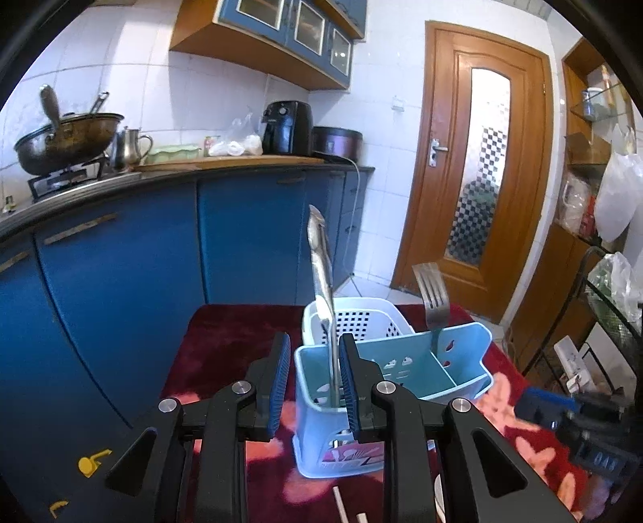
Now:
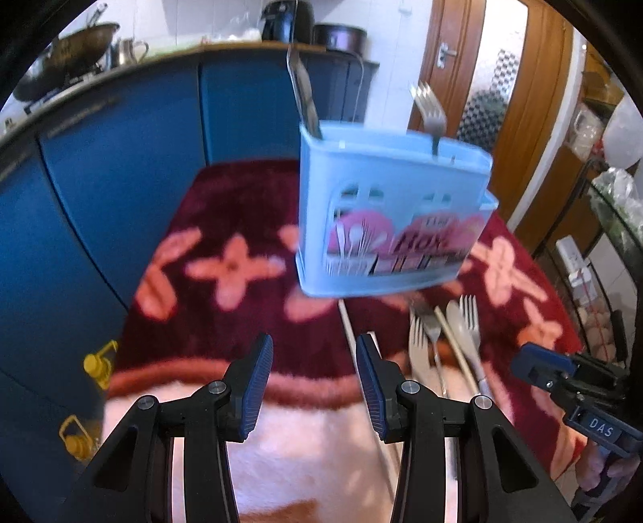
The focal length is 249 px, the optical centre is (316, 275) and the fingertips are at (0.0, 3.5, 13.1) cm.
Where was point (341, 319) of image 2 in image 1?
[336, 503]
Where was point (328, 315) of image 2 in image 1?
[323, 499]
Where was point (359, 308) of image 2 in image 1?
[353, 492]
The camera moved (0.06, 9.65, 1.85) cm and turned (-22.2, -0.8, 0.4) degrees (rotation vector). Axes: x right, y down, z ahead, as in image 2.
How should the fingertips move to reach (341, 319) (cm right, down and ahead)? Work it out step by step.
Same point in image 1: (336, 503)
Lens distortion: too large to triangulate
Depth ≈ 21.1 cm
Right of the camera = (x − centre x) × depth ÷ focal length = (341 − 316) × 21.1 ÷ 249 = 2.1 cm
Down from the camera = (y − centre y) × depth ÷ focal length = (319 − 275) × 21.1 ÷ 249 = 3.7 cm
From the fingertips = (right, down, depth) − fingertips = (2.1, 3.7, 21.1) − (0.0, 3.5, 13.1) = (2.1, 0.2, 8.0) cm
Would the fingertips close on that exact spot? no
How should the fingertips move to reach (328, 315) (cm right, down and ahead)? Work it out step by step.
Same point in image 1: (323, 499)
Lens distortion: too large to triangulate
Depth ≈ 21.3 cm
Right of the camera = (x − centre x) × depth ÷ focal length = (328 − 316) × 21.3 ÷ 249 = 1.0 cm
Down from the camera = (y − centre y) × depth ÷ focal length = (315 − 275) × 21.3 ÷ 249 = 3.4 cm
From the fingertips = (right, down, depth) − fingertips = (1.0, 3.4, 21.3) − (0.0, 3.5, 13.1) = (1.0, -0.1, 8.2) cm
Would the fingertips close on that exact spot? no
